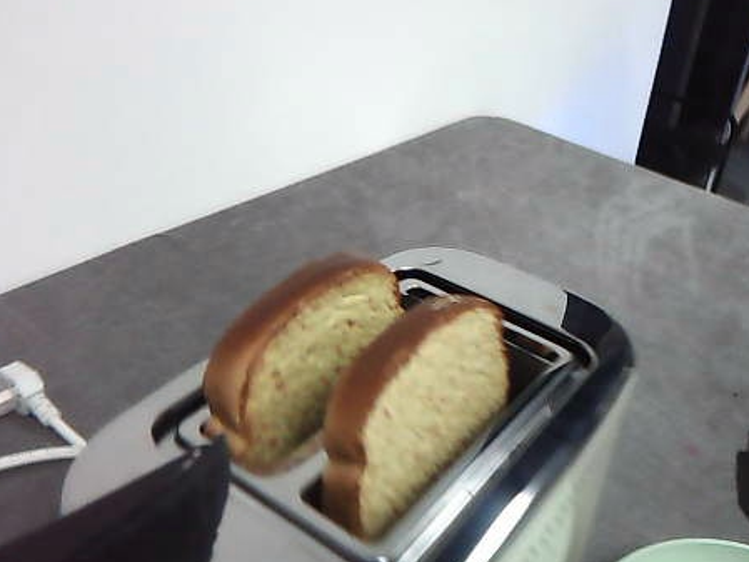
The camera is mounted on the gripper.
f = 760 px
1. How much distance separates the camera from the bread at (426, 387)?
29.6 centimetres
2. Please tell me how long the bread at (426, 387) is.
10.5 centimetres
